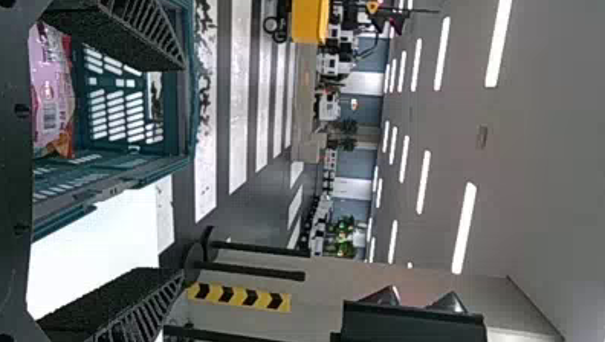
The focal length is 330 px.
* **the spot at pixel (573, 306) z-depth:** 2.13 m
* **viewer distance to the spot at pixel (265, 325):** 2.53 m
* **straight-line distance the spot at pixel (306, 301) to the spot at pixel (265, 325):** 0.38 m
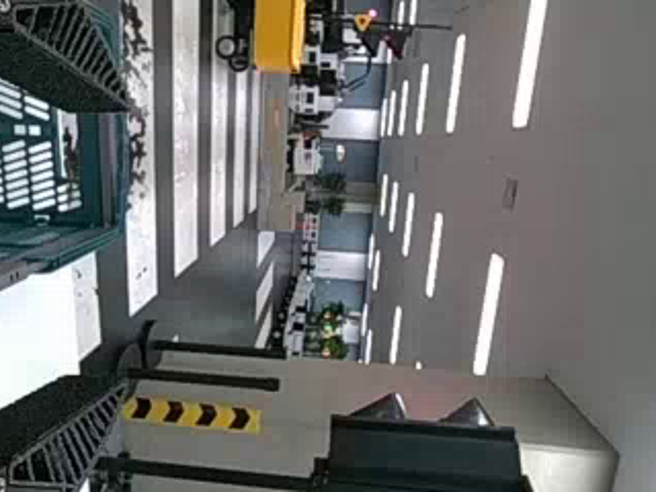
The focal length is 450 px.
* **the spot at pixel (288, 452) z-depth:** 2.48 m
* **viewer distance to the spot at pixel (33, 187):** 0.42 m
* **straight-line distance the spot at pixel (314, 152) to the spot at pixel (288, 452):** 7.35 m
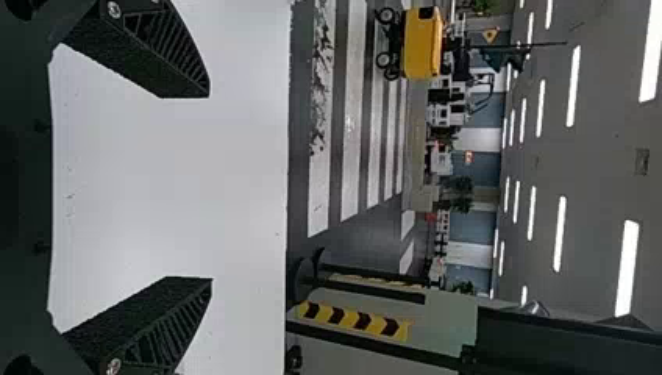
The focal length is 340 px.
* **the spot at pixel (511, 24) z-depth:** 11.98 m
* **viewer distance to the spot at pixel (503, 227):** 11.26 m
* **straight-line distance the spot at pixel (503, 227) to the spot at pixel (367, 192):** 9.00 m
